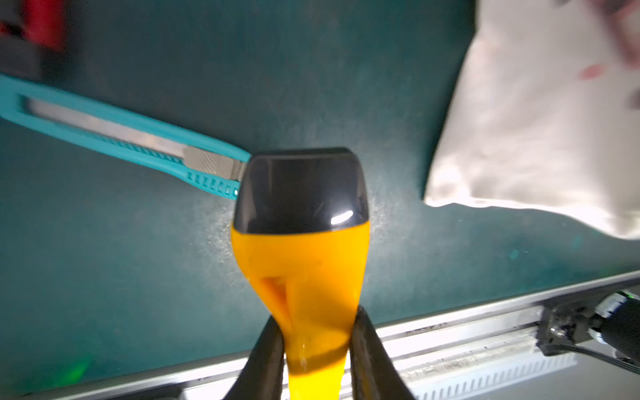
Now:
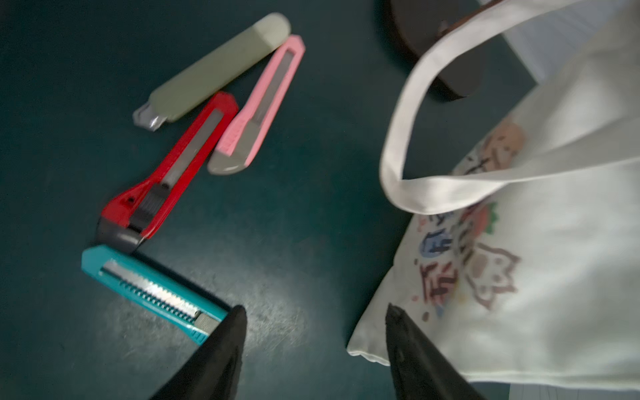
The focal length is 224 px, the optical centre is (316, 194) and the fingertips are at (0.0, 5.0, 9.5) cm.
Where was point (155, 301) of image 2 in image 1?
[118, 142]
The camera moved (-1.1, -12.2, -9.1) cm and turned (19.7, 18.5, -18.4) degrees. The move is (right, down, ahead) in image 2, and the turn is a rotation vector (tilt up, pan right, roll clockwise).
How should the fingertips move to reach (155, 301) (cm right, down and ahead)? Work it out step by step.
In image 1: (118, 142)
Lens distortion: small
Without the rotation = (118, 142) rotated by (-19.7, -18.5, 18.4) degrees = (-9, 120)
Shift in y = 120 - 301 = -181 px
Pixels from centre = 120 - 194 = -74 px
Depth = (focal length * move down - pixels from centre * move ahead) / shift = (224 * (-12.2) - (-74) * (-9.1)) / (-181) = (-2732.8 - 673.4) / (-181) = -3406.2 / (-181) = 18.8 cm
Right of the camera: about -13.5 cm
Down from the camera: about 8.4 cm
Offset = (right, down, depth) - fingertips = (-13.5, 8.4, 18.8) - (0.0, 5.0, 9.5) = (-13.5, 3.4, 9.3) cm
Would the fingertips close on that exact spot? no
